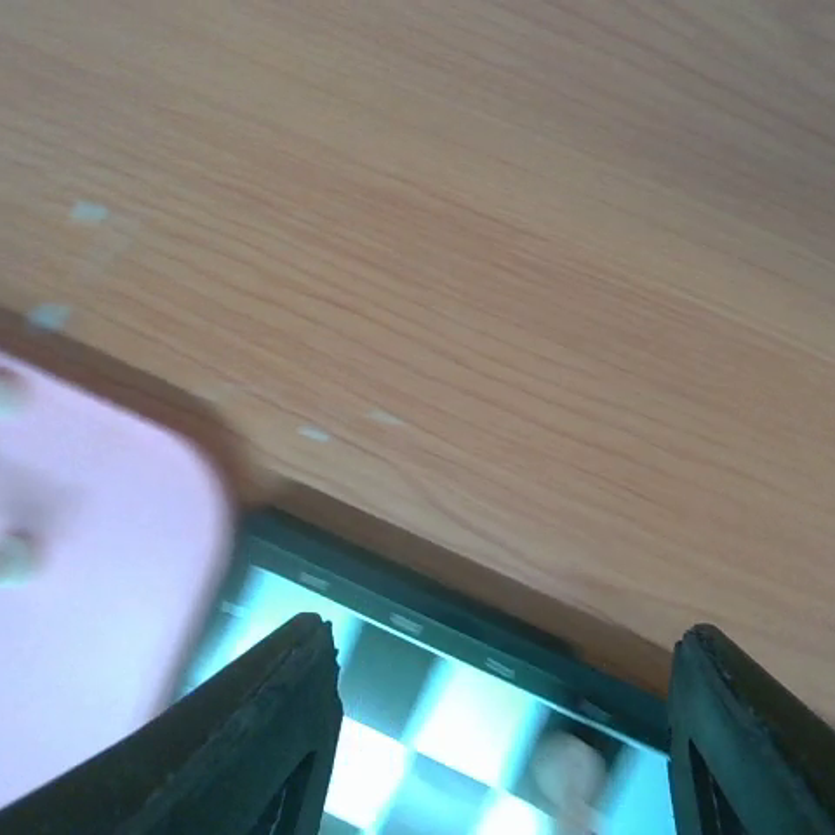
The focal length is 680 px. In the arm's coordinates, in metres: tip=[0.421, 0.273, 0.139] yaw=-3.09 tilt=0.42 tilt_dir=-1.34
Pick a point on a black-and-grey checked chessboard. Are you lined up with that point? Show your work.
Black-and-grey checked chessboard: at (451, 698)
Where the gripper would land: (542, 507)
Error right in the image ≈ -0.027 m
Error up in the image ≈ -0.058 m
Image right, in the arm's axes = (cos(yaw), sin(yaw)) = (cos(-3.09), sin(-3.09)) = (-0.999, -0.052)
Image up, in the arm's axes = (-sin(yaw), cos(yaw)) = (0.052, -0.999)
Move = error right × image right + error up × image up = -0.027 × (-0.999, -0.052) + (-0.058) × (0.052, -0.999) = (0.024, 0.059) m
New position = tip + move = (0.421, 0.273) + (0.024, 0.059) = (0.445, 0.332) m
Length of the move = √(0.024² + 0.059²) = 0.064 m
Lined up (within 0.02 m)? 0.064 ≥ 0.02, so no
